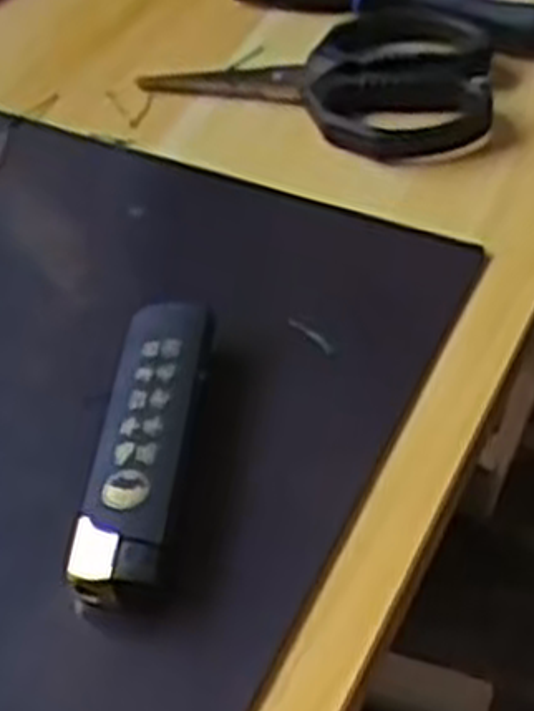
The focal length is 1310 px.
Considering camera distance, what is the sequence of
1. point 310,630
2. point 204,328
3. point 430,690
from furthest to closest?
point 430,690
point 204,328
point 310,630

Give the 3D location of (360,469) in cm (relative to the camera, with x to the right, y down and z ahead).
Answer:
(2.1, 2.6, 29.2)

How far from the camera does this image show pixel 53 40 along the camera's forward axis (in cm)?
40.5

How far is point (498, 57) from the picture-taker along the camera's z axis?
0.392m

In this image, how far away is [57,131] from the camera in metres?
0.380

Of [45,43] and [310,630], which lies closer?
[310,630]

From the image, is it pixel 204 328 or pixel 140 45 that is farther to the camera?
pixel 140 45

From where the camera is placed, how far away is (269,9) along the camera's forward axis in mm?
411

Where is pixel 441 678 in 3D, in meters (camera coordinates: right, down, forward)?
(0.152, 0.282, 1.125)

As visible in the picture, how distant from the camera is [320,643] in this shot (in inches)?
10.19

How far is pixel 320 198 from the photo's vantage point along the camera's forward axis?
0.358 m

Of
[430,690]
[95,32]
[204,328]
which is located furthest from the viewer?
[430,690]

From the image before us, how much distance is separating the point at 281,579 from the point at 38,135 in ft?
0.543

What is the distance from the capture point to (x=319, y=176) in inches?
14.21

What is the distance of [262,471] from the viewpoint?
29.0cm

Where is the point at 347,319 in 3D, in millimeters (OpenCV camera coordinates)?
(20, -9, 324)

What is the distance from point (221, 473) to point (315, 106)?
0.133m

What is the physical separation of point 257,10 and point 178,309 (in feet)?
0.467

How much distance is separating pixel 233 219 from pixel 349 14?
9.1 centimetres

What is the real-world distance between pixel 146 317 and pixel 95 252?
44mm

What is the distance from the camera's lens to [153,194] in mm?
359

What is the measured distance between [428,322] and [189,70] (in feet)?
0.381
